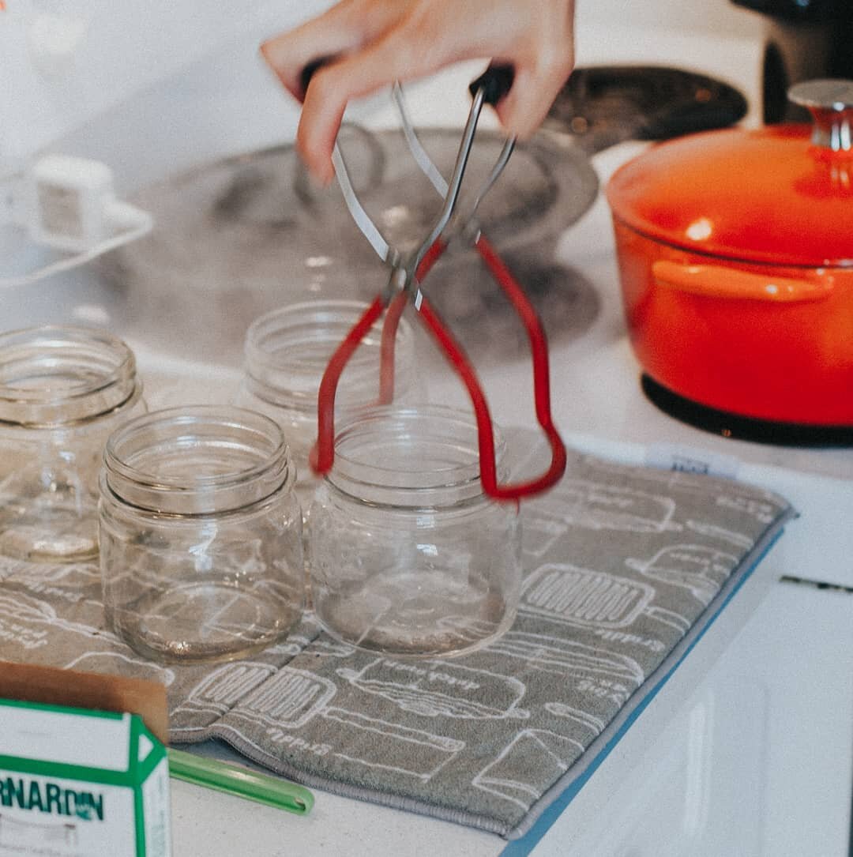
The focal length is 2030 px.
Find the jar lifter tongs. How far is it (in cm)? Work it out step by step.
Location: (412, 291)
Opposite edges: (399, 84), (491, 496)
Apparent size = sqrt((491 - 399)**2 + (496 - 84)**2) = 422 px
Actual size ~ 18.1 cm
Distance from the camera = focal length * actual size / apparent size = 2030 * 18.1 / 422 = 87.1 cm
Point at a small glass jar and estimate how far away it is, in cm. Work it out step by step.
Location: (200, 534)
Opposite edges: (194, 408), (208, 659)
Apparent size = sqrt((208 - 194)**2 + (659 - 408)**2) = 251 px
Actual size ~ 11.7 cm
Distance from the camera = focal length * actual size / apparent size = 2030 * 11.7 / 251 = 94.6 cm
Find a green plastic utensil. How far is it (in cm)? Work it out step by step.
Location: (240, 782)
Opposite edges: (170, 761), (312, 804)
Apparent size = sqrt((312 - 170)**2 + (804 - 761)**2) = 148 px
Actual size ~ 6.2 cm
Distance from the camera = focal length * actual size / apparent size = 2030 * 6.2 / 148 = 85.0 cm
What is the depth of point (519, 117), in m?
0.862
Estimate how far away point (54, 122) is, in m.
1.311
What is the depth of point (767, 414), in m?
1.139
